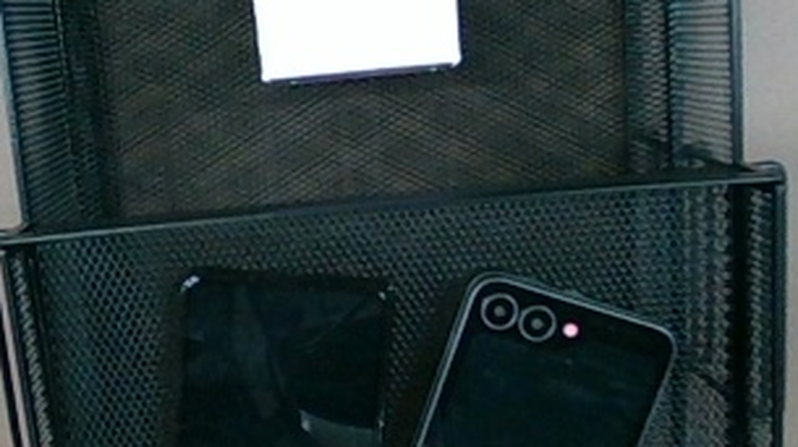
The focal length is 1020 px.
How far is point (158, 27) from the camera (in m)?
0.45
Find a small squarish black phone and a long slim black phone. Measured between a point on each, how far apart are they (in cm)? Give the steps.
Small squarish black phone: pixel (548, 380), depth ≈ 33.4 cm
Long slim black phone: pixel (281, 351), depth ≈ 34.4 cm
Difference in the image plane ≈ 8.9 cm
Depth difference = 34.4 - 33.4 = 1.0 cm
Distance = √(difference in the image plane² + depth difference²) = √(8.9² + 1.0²) = 9.0 cm
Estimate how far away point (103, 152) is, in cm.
45.8
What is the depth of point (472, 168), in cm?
46.3
